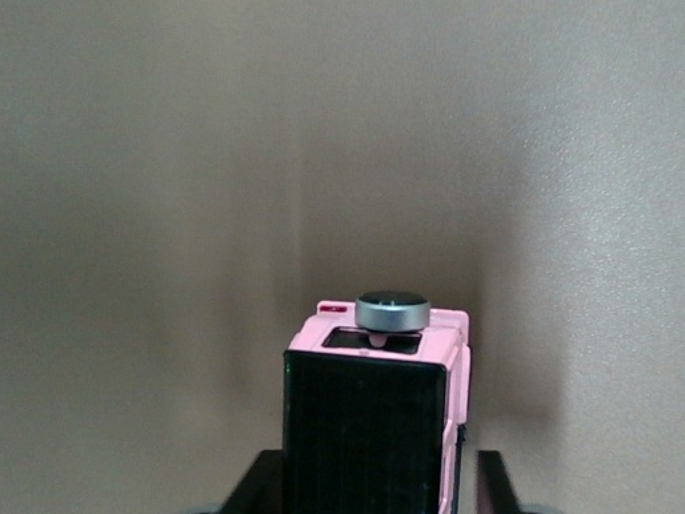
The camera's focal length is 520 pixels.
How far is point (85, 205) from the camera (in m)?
0.187
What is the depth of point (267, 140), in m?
0.175
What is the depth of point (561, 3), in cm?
15.6
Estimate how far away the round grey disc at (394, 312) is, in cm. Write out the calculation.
Real size ≈ 2.0 cm
Endpoints: (355, 312), (429, 312)
Size in pixels = 429 - 355 = 74 px
Distance = focal length × real size / size in pixels = 520 × 2.0 / 74 = 14.1 cm
